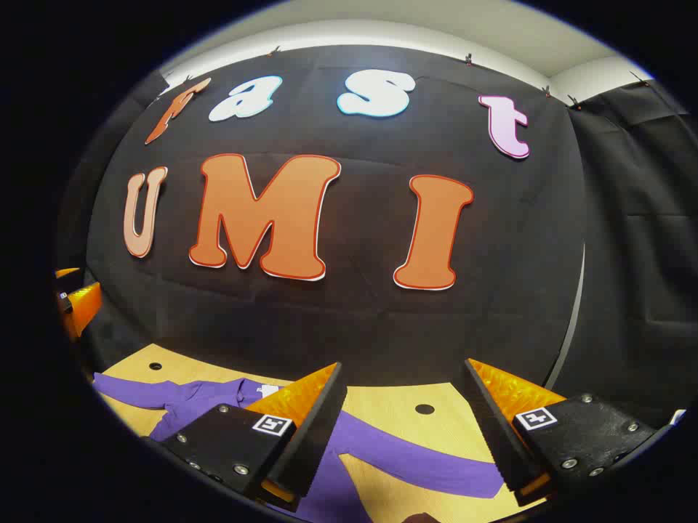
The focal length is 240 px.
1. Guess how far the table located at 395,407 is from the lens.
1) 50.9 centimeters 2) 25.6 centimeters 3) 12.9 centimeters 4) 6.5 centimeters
1
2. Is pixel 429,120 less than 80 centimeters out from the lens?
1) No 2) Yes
2
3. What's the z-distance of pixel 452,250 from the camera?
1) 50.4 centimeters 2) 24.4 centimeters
1
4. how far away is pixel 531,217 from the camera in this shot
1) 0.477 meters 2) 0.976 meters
1
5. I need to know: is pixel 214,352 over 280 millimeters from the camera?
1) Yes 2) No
1
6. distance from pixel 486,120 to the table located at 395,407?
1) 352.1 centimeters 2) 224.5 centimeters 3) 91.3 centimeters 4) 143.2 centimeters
3
